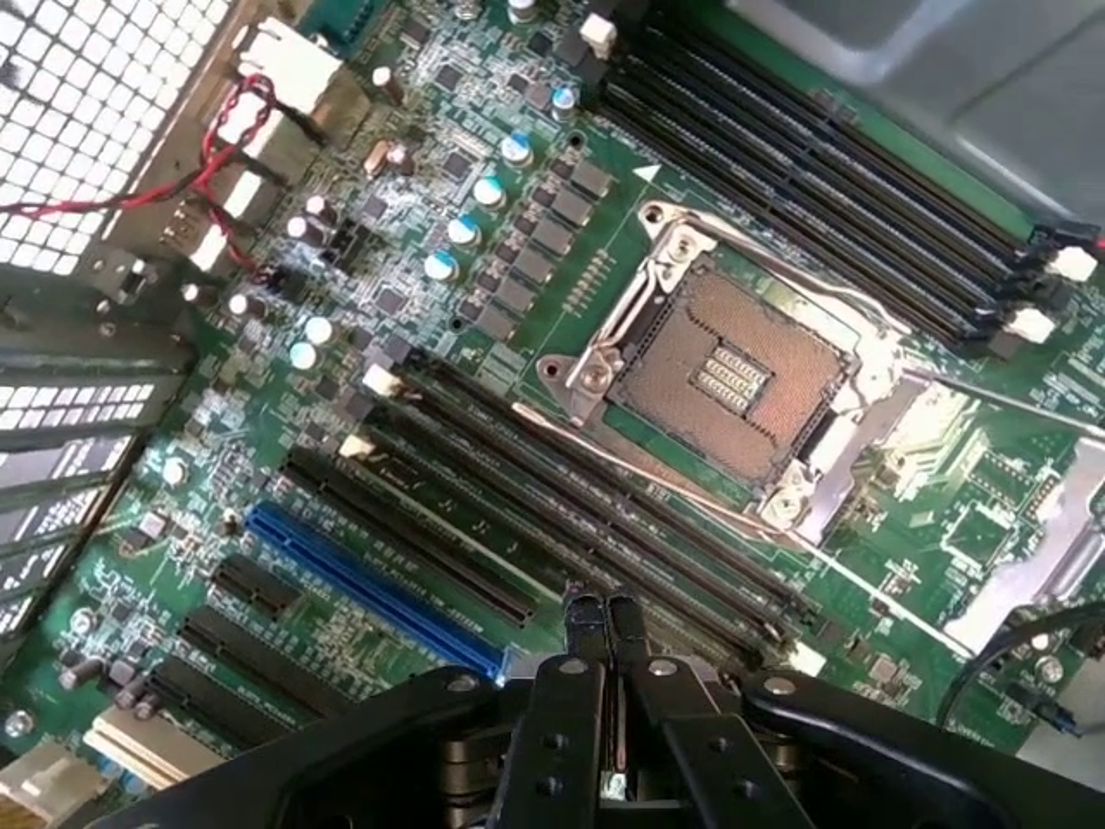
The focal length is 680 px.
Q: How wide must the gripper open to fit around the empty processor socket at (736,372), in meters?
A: About 0.057 meters, judging by the image.
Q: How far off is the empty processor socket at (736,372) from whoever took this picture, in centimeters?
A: I'd say 20.9 centimeters.
